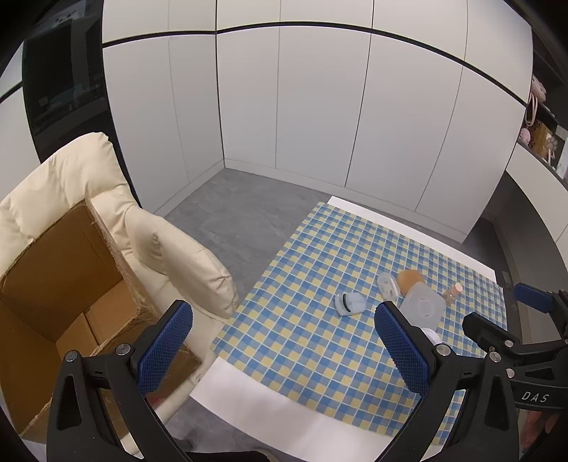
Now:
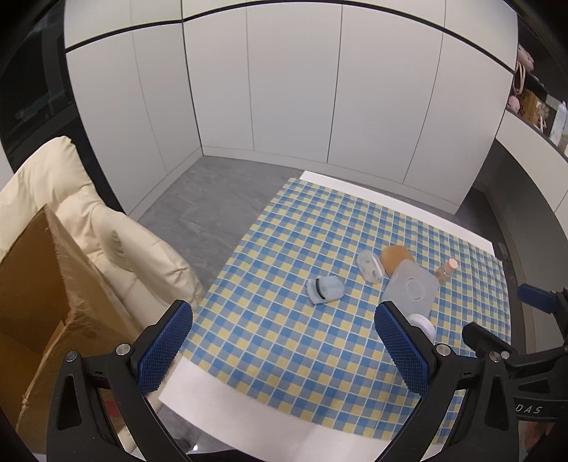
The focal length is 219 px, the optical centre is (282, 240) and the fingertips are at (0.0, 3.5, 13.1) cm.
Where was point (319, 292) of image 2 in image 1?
[346, 306]
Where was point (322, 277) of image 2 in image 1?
[347, 293]
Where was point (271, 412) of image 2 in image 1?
[299, 408]
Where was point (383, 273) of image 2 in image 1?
[399, 292]
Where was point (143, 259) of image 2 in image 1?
[185, 264]
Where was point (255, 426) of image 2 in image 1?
[283, 421]
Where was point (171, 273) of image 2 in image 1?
[214, 279]
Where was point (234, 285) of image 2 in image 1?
[270, 295]
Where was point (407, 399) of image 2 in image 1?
[414, 402]
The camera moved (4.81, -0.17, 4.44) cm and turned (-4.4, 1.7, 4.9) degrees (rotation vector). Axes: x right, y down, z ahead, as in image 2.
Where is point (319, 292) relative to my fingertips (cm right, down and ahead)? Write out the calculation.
Match in image 1: (346, 306)
Lens distortion: too large to triangulate
Estimated depth ≈ 29.8 cm
Right of the camera ≈ 5.2 cm
Down from the camera ≈ 7.3 cm
From the fingertips = (right, down, depth) - fingertips = (5.2, 7.3, 29.8) - (0.0, 3.5, 13.1) = (5.2, 3.8, 16.7) cm
Between the fingers? no
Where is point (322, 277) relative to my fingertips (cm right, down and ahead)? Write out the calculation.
Match in image 1: (347, 293)
Lens distortion: too large to triangulate
Estimated depth ≈ 31.2 cm
Right of the camera ≈ 5.8 cm
Down from the camera ≈ 5.4 cm
From the fingertips = (right, down, depth) - fingertips = (5.8, 5.4, 31.2) - (0.0, 3.5, 13.1) = (5.8, 1.9, 18.1) cm
Between the fingers? no
